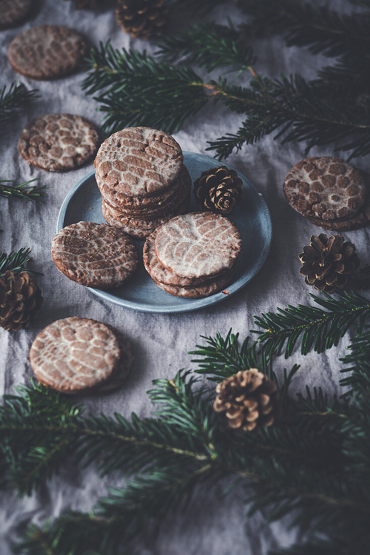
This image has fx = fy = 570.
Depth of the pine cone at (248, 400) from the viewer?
Looks like 398 millimetres.
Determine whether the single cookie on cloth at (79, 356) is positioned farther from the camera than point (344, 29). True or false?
False
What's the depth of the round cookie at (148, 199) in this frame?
Its depth is about 473 millimetres.
